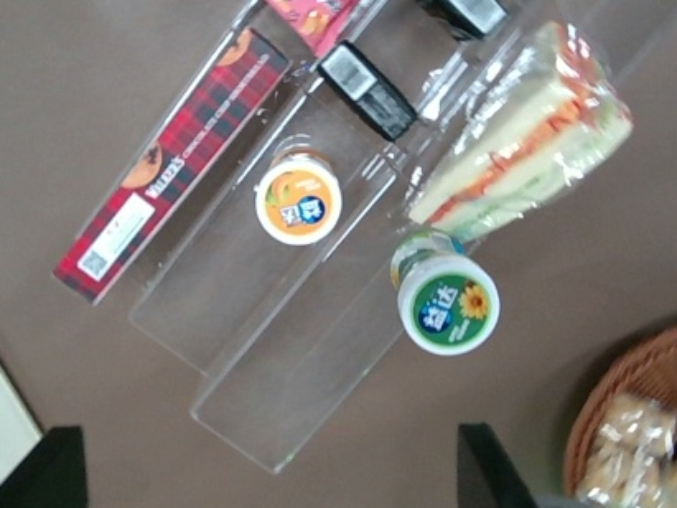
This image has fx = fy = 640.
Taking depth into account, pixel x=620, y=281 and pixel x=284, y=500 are 0.393 metres apart.
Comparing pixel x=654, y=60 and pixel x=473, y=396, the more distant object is pixel x=473, y=396.
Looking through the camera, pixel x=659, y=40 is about 0.541 metres away.
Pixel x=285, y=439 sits 0.640 metres from the camera.
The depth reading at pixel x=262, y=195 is 0.398 metres.
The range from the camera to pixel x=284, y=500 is 0.659 metres.
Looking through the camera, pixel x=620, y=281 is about 0.601 metres away.
